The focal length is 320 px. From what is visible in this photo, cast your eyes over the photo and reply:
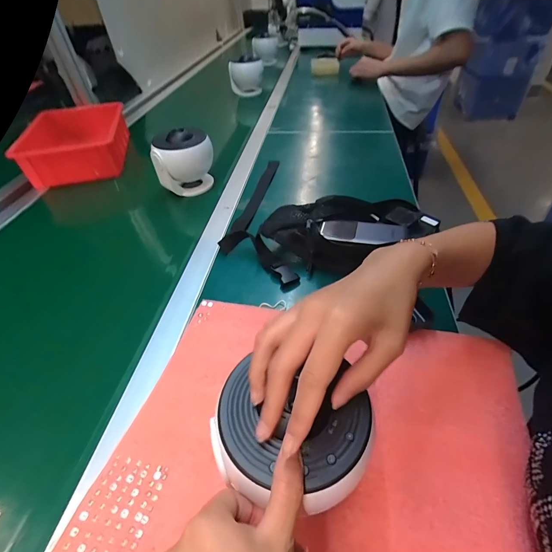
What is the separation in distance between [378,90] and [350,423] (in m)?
1.363

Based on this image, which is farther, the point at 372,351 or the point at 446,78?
the point at 446,78

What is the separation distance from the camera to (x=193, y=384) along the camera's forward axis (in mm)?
355

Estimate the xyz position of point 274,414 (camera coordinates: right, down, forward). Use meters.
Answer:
(-0.001, 0.086, 0.197)

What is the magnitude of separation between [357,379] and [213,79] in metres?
1.299

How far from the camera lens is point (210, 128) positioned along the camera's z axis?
1325 millimetres

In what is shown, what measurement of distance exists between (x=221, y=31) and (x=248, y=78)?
1465 millimetres

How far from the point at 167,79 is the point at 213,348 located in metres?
1.415

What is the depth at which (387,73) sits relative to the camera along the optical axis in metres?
1.165

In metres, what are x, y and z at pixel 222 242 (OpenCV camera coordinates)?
(-0.086, -0.055, 0.520)

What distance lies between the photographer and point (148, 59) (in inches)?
49.64

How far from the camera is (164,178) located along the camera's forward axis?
0.657 m

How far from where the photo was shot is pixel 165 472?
29.8cm

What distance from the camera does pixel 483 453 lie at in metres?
0.285

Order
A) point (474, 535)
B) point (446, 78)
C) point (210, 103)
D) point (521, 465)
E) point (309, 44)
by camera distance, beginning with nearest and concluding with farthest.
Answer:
1. point (474, 535)
2. point (521, 465)
3. point (446, 78)
4. point (210, 103)
5. point (309, 44)

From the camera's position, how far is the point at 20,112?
1413 mm

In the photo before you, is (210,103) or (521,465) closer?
(521,465)

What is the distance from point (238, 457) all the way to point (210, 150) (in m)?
0.583

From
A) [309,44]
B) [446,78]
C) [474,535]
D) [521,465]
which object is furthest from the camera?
[309,44]

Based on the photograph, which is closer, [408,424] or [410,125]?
[408,424]

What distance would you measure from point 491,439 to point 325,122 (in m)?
1.012

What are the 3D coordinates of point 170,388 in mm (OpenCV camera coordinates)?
(-113, 122, 351)

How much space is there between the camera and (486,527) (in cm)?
24.7
